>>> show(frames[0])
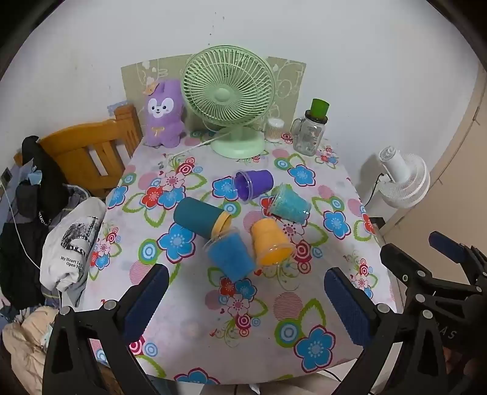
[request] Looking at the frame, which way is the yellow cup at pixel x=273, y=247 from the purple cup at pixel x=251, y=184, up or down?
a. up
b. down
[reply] b
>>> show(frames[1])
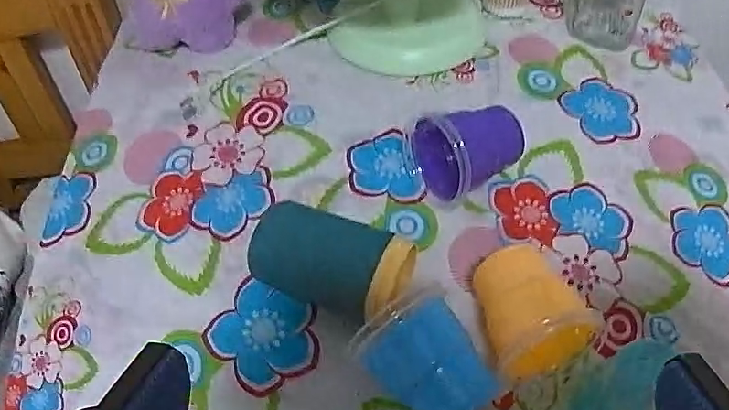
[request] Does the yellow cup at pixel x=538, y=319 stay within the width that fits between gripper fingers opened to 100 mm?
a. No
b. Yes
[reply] b
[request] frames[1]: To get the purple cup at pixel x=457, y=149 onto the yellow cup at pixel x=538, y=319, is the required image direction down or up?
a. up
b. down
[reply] b
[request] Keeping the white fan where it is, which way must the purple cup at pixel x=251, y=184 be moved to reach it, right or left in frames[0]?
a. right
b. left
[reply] a
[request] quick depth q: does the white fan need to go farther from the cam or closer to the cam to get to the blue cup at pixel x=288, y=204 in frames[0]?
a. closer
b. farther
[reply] a
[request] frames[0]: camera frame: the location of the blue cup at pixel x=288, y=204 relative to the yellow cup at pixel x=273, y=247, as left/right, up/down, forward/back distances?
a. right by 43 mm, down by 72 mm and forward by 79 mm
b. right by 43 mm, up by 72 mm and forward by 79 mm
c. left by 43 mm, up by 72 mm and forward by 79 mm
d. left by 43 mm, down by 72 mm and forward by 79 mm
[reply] b
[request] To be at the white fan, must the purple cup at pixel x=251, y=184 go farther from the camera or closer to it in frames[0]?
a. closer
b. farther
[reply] b
